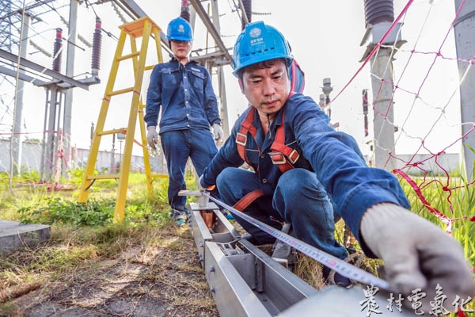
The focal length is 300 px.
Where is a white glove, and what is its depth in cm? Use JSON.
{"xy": [416, 254], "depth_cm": 47.8}
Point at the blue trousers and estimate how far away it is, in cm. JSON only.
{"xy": [286, 207], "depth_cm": 112.1}
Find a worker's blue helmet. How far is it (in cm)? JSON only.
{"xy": [260, 46], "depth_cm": 110.1}
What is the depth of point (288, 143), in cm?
108.0
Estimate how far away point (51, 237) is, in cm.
150.5
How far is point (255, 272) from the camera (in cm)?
98.7
